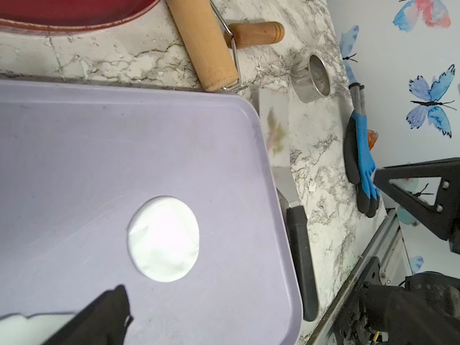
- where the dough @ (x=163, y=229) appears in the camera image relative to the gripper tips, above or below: above
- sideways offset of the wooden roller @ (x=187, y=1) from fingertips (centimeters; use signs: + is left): 6.6
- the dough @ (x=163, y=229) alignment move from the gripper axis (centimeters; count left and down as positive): [7.7, 7.3]
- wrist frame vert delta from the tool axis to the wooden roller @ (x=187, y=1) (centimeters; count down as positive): -8.4
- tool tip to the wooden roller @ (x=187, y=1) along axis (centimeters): 23.8
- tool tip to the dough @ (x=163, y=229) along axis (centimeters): 11.5
